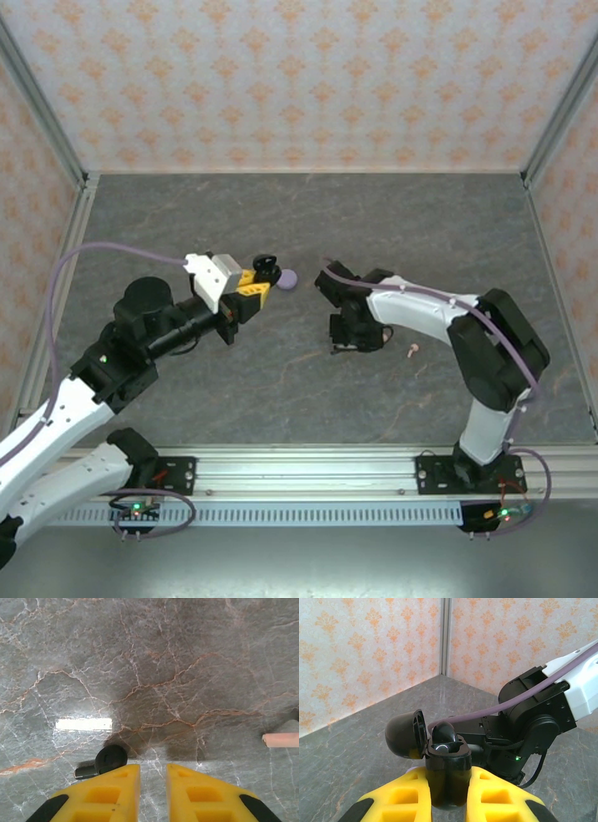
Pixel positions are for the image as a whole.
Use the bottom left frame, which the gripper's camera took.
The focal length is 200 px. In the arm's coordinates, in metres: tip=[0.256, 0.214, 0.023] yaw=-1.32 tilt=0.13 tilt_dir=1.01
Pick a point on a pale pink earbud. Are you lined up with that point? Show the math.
Pale pink earbud: pixel (291, 738)
Spot straight below the gripper: (154, 759)
Gap right in the picture ~ 0.059 m
Gap up in the picture ~ 0.020 m
Picture right, in the arm's axes = (cos(yaw), sin(yaw)) = (cos(-1.32), sin(-1.32)) = (0.248, -0.969)
Picture up, in the arm's axes = (-sin(yaw), cos(yaw)) = (0.969, 0.248)
Move = gap right * picture right + gap up * picture up = 0.059 * (0.248, -0.969) + 0.020 * (0.969, 0.248) = (0.034, -0.052) m
Goal = tip + move = (0.256, 0.214) + (0.034, -0.052) = (0.290, 0.162) m
Length of the move = sqrt(0.034**2 + (-0.052)**2) = 0.062 m
Lined up (within 0.02 m)? 0.062 >= 0.02, so no
